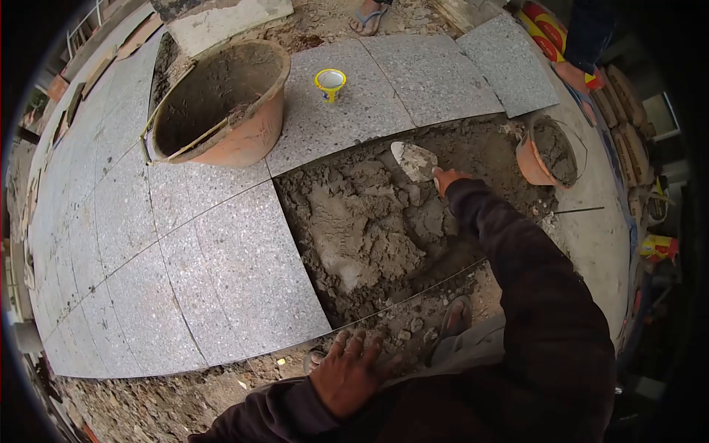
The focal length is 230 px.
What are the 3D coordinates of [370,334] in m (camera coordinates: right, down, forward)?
(0.059, 0.261, 0.580)

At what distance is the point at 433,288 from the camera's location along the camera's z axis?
579mm

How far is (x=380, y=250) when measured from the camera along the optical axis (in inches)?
20.69

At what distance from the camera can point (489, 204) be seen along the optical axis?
323 mm

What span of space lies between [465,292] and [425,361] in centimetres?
24.3

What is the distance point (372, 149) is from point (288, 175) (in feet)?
0.73

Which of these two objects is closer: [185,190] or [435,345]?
[185,190]

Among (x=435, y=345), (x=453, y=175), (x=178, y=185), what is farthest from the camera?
(x=435, y=345)

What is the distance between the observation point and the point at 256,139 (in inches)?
16.20

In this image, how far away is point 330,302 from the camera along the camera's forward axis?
56.4 cm

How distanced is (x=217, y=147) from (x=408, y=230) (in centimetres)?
44.9

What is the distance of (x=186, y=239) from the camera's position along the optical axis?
1.635ft

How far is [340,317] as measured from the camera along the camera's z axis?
557 millimetres

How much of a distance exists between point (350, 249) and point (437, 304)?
0.30 meters

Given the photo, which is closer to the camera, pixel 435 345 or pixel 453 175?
pixel 453 175

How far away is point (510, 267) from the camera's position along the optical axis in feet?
0.88

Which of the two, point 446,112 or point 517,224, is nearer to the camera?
point 517,224

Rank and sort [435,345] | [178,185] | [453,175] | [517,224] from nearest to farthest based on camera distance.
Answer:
1. [517,224]
2. [453,175]
3. [178,185]
4. [435,345]

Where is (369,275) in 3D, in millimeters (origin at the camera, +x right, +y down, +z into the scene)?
(48, 88, 537)

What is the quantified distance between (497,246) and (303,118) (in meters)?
0.53

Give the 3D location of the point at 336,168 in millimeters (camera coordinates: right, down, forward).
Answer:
(-31, -175, 552)

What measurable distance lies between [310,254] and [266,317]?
194 millimetres

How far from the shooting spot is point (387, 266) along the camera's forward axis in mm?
524
